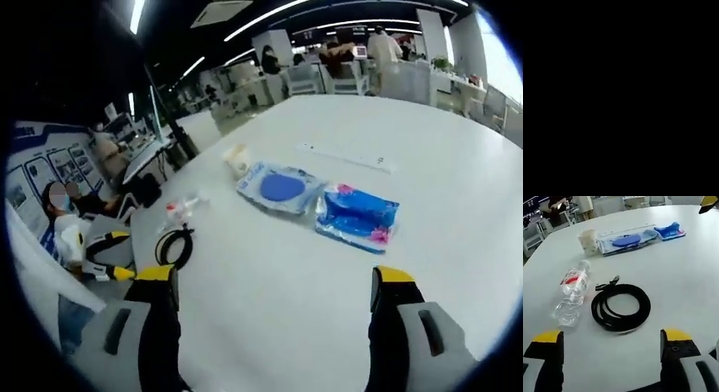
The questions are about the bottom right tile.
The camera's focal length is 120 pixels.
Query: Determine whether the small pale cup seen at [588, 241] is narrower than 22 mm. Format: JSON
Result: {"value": false}
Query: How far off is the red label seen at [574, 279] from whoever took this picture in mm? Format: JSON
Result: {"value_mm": 241}
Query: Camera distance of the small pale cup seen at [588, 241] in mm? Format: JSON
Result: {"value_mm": 382}
